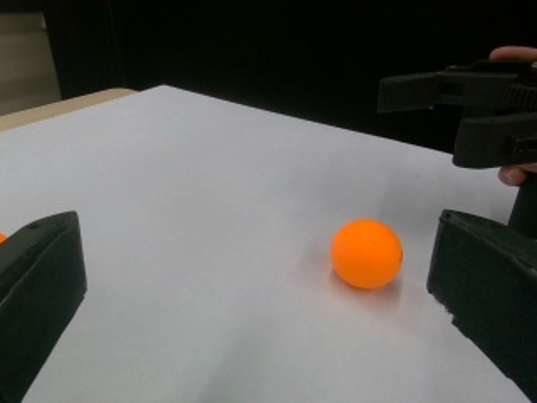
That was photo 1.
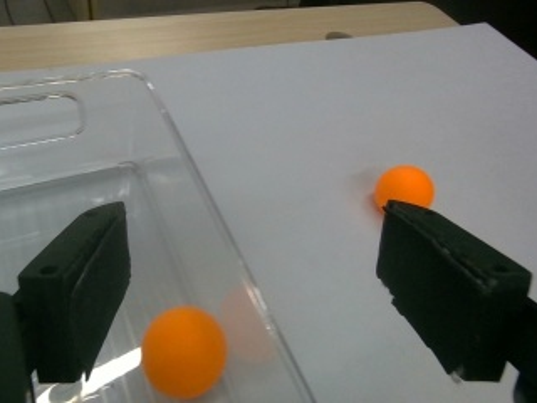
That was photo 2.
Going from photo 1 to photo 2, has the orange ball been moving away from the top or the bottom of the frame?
The top.

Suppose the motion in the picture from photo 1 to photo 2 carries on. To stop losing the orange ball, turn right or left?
Left.

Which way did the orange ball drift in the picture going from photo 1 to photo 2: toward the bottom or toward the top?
Toward the bottom.

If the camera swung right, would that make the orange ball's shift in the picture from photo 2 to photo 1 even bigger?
No.

